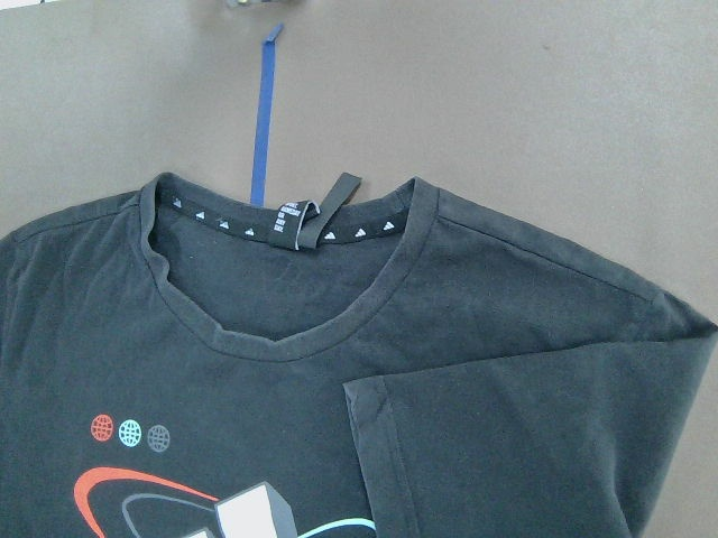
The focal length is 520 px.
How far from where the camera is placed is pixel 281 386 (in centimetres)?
32.8

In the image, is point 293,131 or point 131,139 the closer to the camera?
point 293,131

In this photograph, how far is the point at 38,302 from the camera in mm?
382

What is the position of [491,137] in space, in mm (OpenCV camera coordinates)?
(81, -80, 320)

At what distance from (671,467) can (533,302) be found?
11.0 centimetres

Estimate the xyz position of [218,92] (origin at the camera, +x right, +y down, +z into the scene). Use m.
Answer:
(-0.102, -0.126, 0.373)

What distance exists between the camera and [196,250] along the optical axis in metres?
0.358

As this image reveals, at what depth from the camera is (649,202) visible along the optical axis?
0.961ft

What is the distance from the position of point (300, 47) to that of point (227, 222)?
13.2 cm

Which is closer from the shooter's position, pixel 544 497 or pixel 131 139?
pixel 544 497

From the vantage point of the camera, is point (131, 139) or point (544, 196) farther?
point (131, 139)

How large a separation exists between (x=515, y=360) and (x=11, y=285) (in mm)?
366

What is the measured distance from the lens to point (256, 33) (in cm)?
37.0

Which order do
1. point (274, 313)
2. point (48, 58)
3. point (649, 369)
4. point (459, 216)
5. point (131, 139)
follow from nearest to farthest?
point (649, 369) → point (459, 216) → point (274, 313) → point (131, 139) → point (48, 58)

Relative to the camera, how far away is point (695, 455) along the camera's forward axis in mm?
269

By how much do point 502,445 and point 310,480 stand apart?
0.383 ft

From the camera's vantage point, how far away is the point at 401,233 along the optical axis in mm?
326

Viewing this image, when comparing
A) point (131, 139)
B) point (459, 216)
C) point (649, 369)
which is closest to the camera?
point (649, 369)

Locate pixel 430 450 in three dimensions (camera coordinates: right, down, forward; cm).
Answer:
(4.0, 10.5, 29.8)

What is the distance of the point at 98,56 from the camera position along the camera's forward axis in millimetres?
404

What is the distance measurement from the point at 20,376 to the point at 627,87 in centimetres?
45.2

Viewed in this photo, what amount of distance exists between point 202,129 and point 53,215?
0.135 meters

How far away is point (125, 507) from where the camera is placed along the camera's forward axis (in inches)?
13.62
